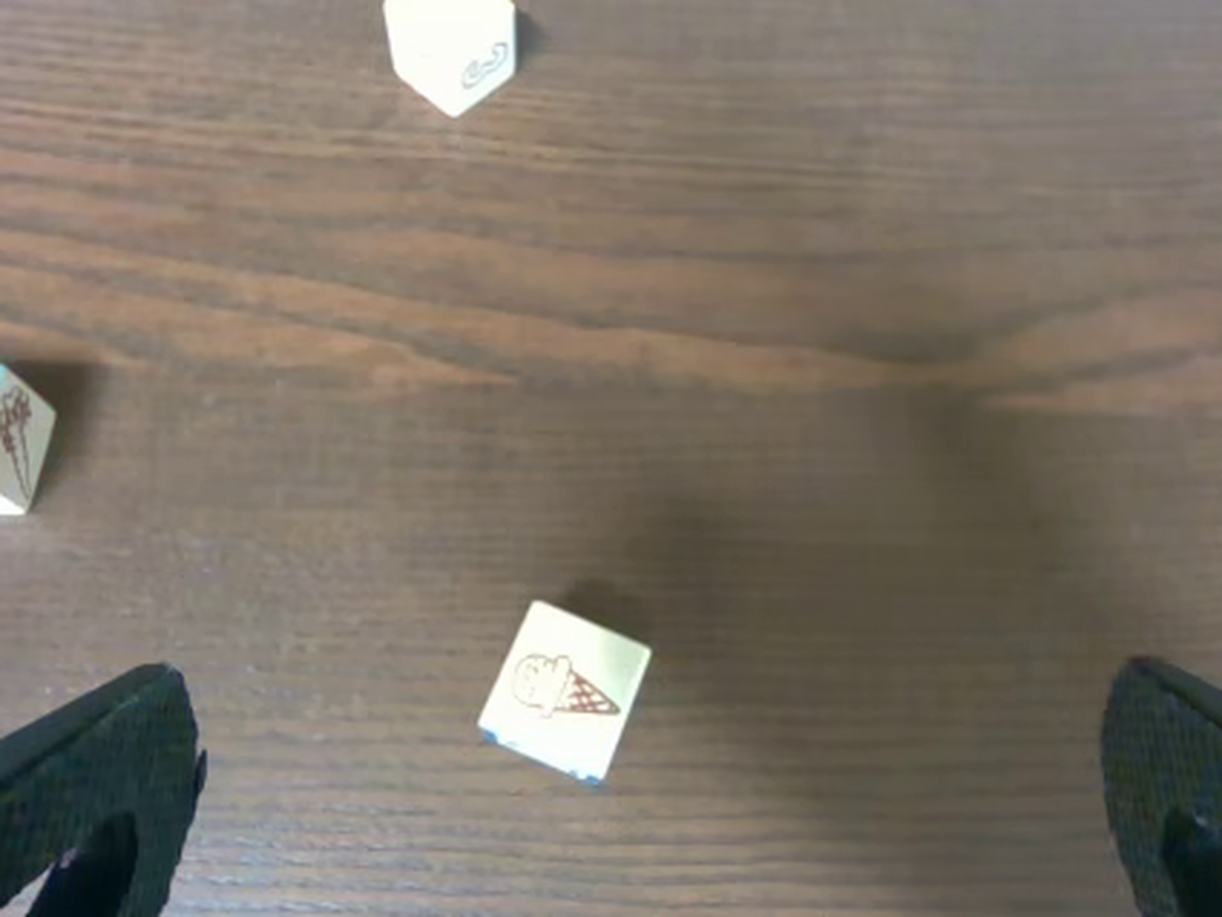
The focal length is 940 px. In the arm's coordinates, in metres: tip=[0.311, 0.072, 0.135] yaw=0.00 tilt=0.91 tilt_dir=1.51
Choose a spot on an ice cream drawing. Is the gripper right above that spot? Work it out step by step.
Ice cream drawing: pixel (550, 688)
Going straight down, the gripper lands at: (586, 819)
Error right in the image ~ -0.010 m
Error up in the image ~ 0.025 m
Image right, in the arm's axes = (cos(yaw), sin(yaw)) = (cos(0.00), sin(0.00)) = (1.000, 0.000)
Image up, in the arm's axes = (-sin(yaw), cos(yaw)) = (0.000, 1.000)
Move = error right * image right + error up * image up = -0.010 * (1.000, 0.000) + 0.025 * (0.000, 1.000) = (-0.010, 0.025) m
Goal = tip + move = (0.311, 0.072) + (-0.010, 0.025) = (0.301, 0.097) m
Distance to move = sqrt((-0.010)**2 + 0.025**2) = 0.027 m
Lined up (within 0.02 m)? 0.027 >= 0.02, so no
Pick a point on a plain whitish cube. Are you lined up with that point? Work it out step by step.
Plain whitish cube: pixel (449, 15)
Going straight down, the gripper lands at: (586, 819)
Error right in the image ~ -0.052 m
Error up in the image ~ 0.224 m
Image right, in the arm's axes = (cos(yaw), sin(yaw)) = (cos(0.00), sin(0.00)) = (1.000, 0.000)
Image up, in the arm's axes = (-sin(yaw), cos(yaw)) = (0.000, 1.000)
Move = error right * image right + error up * image up = -0.052 * (1.000, 0.000) + 0.224 * (0.000, 1.000) = (-0.052, 0.224) m
Goal = tip + move = (0.311, 0.072) + (-0.052, 0.224) = (0.259, 0.296) m
Distance to move = sqrt((-0.052)**2 + 0.224**2) = 0.230 m
Lined up (within 0.02 m)? 0.230 >= 0.02, so no
